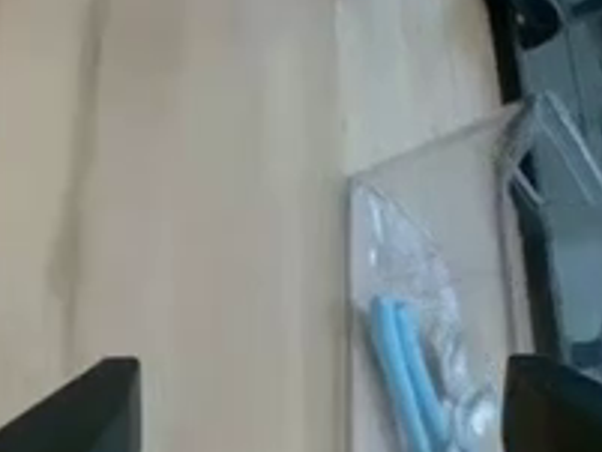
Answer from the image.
Operator: Estimate the distance that separates pixel (37, 339) and pixel (46, 16).
a. 11.0 centimeters b. 6.7 centimeters
Robot: a.
Operator: Give me the range from the camera to pixel (387, 82).
a. 192.9 centimeters b. 32.5 centimeters c. 58.8 centimeters d. 106.5 centimeters
Robot: c.
Operator: Could you estimate how far pixel (333, 139) is from the camera?
a. 49.6 centimeters b. 100.0 centimeters c. 24.6 centimeters d. 201.6 centimeters
Robot: a.
Operator: Need depth of pixel (357, 175) from the camera.
a. 24.6 centimeters b. 50.6 centimeters
Robot: b.
Operator: depth from camera for pixel (46, 16)
a. 31.4 centimeters b. 96.0 centimeters c. 54.9 centimeters d. 18.0 centimeters
Robot: a.
Operator: How much distance lies between pixel (148, 366) and pixel (357, 175), point to point?
a. 37.0 centimeters b. 21.8 centimeters c. 7.5 centimeters d. 12.8 centimeters
Robot: b.
Operator: What's the distance to pixel (37, 339) from the camera position?
a. 13.1 centimeters b. 57.4 centimeters c. 120.2 centimeters d. 27.4 centimeters
Robot: d.
